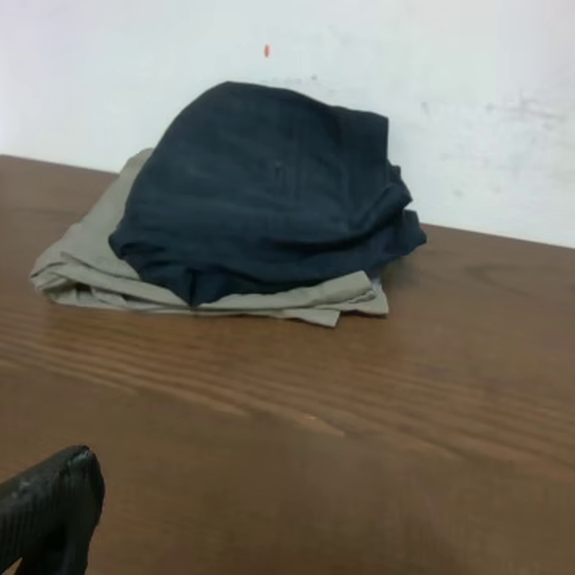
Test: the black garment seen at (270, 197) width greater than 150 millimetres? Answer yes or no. yes
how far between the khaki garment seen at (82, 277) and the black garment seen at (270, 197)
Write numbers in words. one hundred sixty millimetres
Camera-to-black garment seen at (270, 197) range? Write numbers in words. four hundred thirty-nine millimetres
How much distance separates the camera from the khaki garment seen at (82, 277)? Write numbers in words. three hundred ninety-three millimetres
